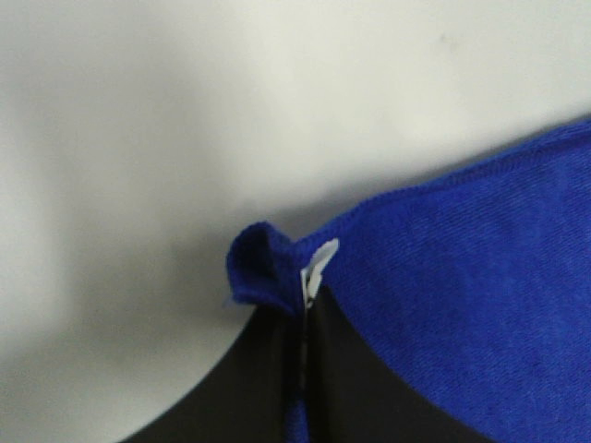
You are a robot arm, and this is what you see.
Quick one: pixel (352, 404) nearer the lens than pixel (515, 241)? Write 1 for yes and 0 for no.
Answer:
1
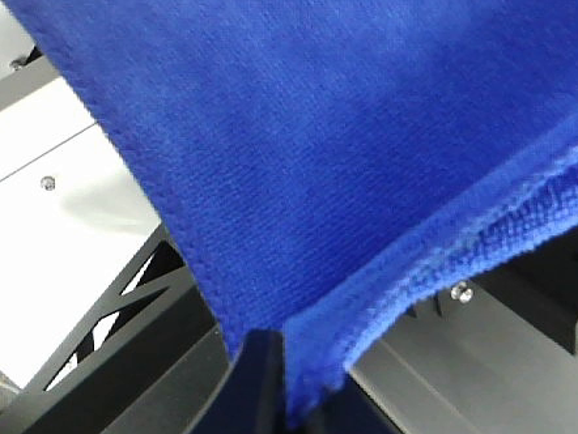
Quick one: pixel (432, 387) nearer the lens than pixel (106, 259)? Write 1 for yes and 0 for no.
Answer:
1
